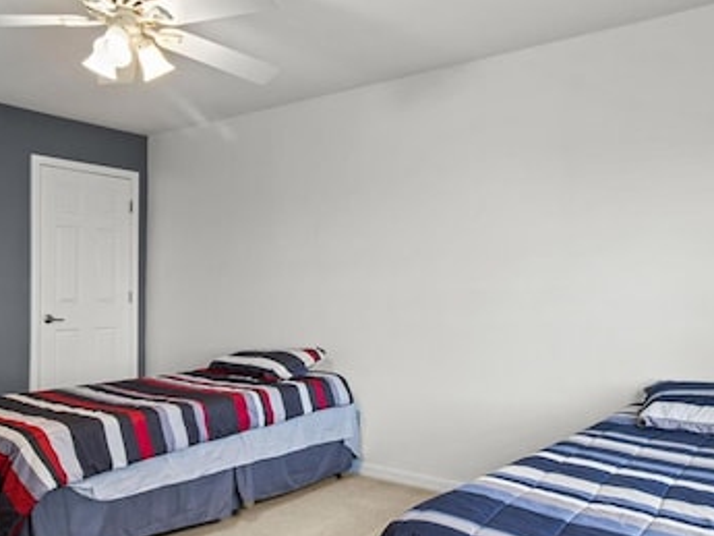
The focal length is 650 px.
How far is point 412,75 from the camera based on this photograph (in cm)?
400

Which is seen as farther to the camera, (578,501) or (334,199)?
(334,199)

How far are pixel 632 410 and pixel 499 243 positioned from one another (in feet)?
3.74

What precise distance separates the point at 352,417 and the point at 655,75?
8.43 ft

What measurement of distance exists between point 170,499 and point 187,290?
2.39 m

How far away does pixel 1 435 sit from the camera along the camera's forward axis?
8.84 feet

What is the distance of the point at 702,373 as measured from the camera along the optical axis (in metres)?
2.88

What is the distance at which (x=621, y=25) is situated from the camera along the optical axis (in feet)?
10.6

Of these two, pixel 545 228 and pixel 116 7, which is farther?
pixel 545 228

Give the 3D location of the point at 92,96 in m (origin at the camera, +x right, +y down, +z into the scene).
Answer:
(-1.75, -1.13, 4.51)

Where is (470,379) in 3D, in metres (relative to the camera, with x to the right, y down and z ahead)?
(0.65, 0.64, 3.67)

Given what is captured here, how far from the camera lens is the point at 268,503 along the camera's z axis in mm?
3597

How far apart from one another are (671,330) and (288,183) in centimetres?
269

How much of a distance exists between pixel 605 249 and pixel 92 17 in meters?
2.58

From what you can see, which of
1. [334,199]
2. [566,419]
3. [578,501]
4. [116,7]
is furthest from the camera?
[334,199]

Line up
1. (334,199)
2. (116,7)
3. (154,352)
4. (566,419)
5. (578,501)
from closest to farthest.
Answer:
(578,501) → (116,7) → (566,419) → (334,199) → (154,352)

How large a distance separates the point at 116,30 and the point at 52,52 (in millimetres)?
1347

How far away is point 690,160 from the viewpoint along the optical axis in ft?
9.82

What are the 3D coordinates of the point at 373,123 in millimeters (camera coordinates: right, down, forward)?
(112, -909, 4183)

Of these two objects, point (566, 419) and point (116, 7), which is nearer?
point (116, 7)

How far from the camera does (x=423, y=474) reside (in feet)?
12.6

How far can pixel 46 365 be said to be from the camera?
16.1ft

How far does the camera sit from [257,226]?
4.79m
